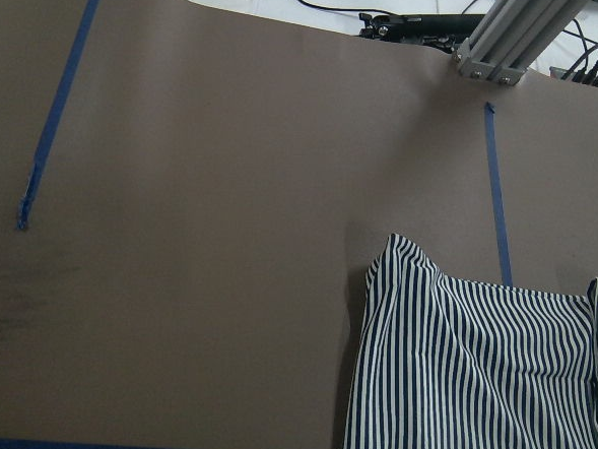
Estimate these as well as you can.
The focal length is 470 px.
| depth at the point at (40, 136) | 38.2 cm |
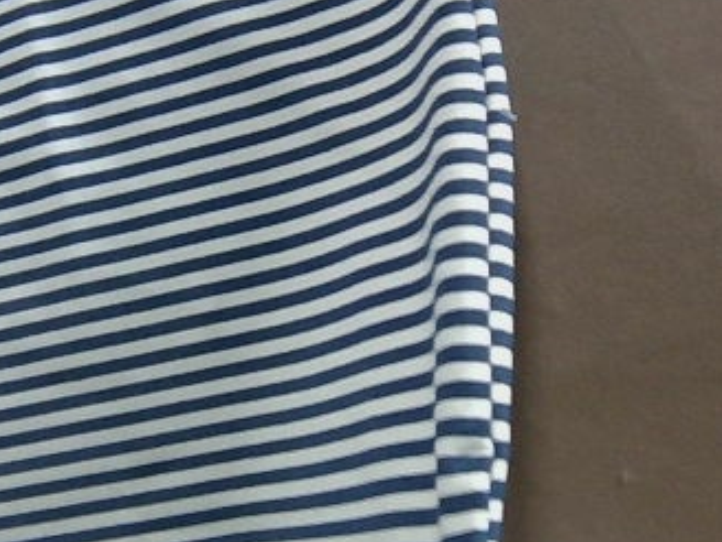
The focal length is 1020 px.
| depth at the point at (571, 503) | 21.1 cm |
